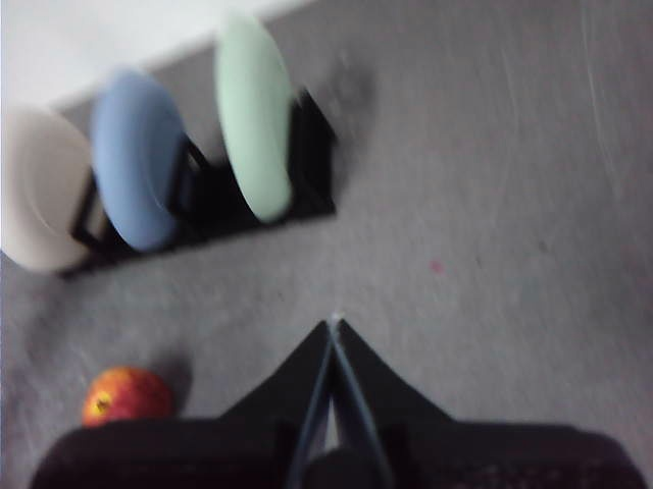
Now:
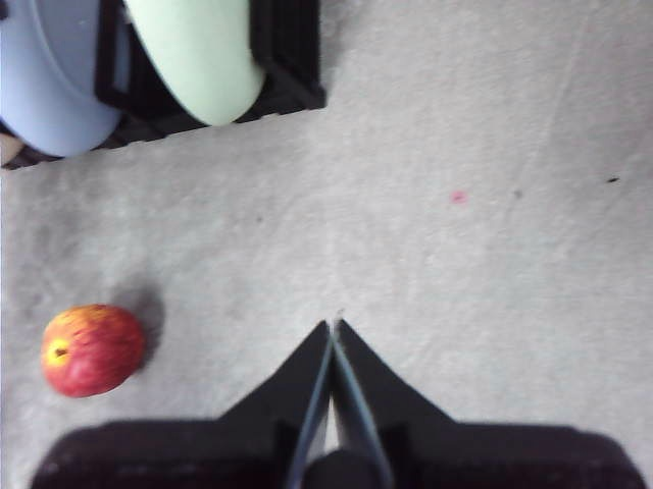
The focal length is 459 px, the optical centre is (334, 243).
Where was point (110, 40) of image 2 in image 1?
[181, 172]
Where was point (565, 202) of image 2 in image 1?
[512, 262]
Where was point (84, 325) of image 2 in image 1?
[126, 380]
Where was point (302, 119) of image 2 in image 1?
[317, 223]
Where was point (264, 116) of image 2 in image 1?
[289, 224]
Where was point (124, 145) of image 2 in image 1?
[173, 251]
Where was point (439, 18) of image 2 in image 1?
[413, 157]
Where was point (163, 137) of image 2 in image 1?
[206, 242]
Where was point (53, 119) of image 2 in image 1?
[139, 213]
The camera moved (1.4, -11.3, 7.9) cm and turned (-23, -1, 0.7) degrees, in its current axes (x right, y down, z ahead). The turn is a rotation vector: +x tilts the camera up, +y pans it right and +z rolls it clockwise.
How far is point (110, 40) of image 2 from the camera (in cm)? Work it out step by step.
In image 1: (181, 172)
Lens distortion: small
Corrected for the turn = (181, 172) rotated by (23, 1, -0.7) degrees = (164, -38)
Parallax in y = -38 - 40 = -78 px
Pixels from centre = -38 - 243 = -281 px
Depth = (focal length * move down - pixels from centre * move ahead) / parallax = (459 * (-11.3) - (-281) * 7.9) / (-78) = (-5186.7 - (-2219.9)) / (-78) = -2966.8 / (-78) = 38.0 cm
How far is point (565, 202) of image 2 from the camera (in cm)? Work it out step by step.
In image 1: (512, 262)
Lens distortion: small
Corrected for the turn = (512, 262) rotated by (23, 1, -0.7) degrees = (533, 67)
Parallax in y = 67 - 202 = -135 px
Pixels from centre = 67 - 243 = -176 px
Depth = (focal length * move down - pixels from centre * move ahead) / parallax = (459 * (-11.3) - (-176) * 7.9) / (-135) = (-5186.7 - (-1390.4)) / (-135) = -3796.3 / (-135) = 28.1 cm
